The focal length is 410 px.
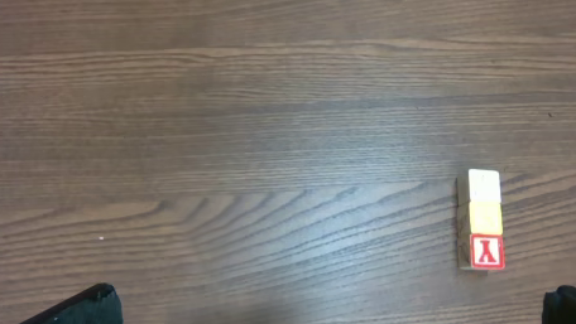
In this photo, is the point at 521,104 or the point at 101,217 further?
the point at 521,104

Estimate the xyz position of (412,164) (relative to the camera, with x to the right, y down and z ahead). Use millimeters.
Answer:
(125, 2, 402)

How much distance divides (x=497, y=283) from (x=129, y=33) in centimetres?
44.7

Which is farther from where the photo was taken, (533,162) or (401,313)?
(533,162)

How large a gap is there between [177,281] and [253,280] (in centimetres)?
6.7

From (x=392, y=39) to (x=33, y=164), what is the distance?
1.248 feet

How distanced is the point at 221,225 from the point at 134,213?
0.263 ft

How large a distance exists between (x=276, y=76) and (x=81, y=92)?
0.194 metres

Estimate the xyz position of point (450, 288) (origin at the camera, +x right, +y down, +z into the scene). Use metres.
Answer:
(0.150, 0.117, 0.367)

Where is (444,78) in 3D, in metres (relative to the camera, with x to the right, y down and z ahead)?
(0.169, -0.090, 0.430)

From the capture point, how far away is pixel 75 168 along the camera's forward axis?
0.404 meters

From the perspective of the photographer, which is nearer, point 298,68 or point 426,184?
point 426,184

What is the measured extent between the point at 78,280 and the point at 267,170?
7.48 inches

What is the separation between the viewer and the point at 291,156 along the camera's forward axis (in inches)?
15.96

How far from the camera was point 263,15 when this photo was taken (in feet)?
1.486

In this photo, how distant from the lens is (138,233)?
1.265ft

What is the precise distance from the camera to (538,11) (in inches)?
17.92

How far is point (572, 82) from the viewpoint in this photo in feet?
1.405

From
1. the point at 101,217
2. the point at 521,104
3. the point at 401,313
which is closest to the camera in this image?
the point at 401,313

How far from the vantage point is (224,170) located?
1.320 feet

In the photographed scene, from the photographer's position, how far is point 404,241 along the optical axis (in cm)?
38.0

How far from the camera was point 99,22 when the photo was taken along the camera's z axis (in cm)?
45.1

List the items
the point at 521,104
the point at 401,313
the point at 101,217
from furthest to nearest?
the point at 521,104 → the point at 101,217 → the point at 401,313
